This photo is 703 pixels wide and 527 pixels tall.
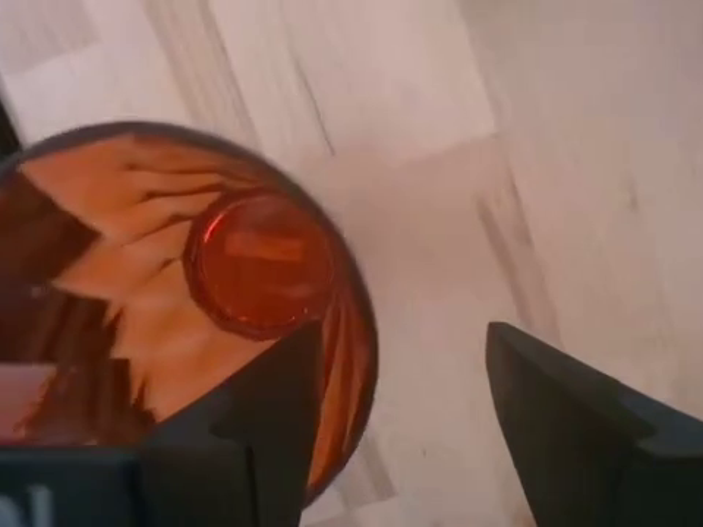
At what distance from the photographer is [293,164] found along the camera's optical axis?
0.202 m

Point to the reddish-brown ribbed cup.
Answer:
[154, 293]

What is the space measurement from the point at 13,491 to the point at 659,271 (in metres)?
0.233

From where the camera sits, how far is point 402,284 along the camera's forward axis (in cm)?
21.0

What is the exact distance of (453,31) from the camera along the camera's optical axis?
0.624 feet

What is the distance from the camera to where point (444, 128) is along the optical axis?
0.647 feet

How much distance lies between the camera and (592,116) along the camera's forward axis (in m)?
0.194

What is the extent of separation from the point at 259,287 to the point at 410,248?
0.066 m

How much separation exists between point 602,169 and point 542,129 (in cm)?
3.1

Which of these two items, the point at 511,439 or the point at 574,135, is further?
the point at 574,135

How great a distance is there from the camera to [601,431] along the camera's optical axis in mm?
62

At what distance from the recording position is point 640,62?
189mm

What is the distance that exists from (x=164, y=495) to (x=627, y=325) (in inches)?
8.71

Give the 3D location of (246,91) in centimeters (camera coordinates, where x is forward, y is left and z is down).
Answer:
(19.8, 4.3, -7.1)

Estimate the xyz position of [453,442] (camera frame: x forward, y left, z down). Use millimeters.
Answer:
(222, -48, 84)

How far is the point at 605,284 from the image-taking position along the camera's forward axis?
0.675ft

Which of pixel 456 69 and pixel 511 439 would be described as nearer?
pixel 511 439

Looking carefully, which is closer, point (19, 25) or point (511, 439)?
point (511, 439)
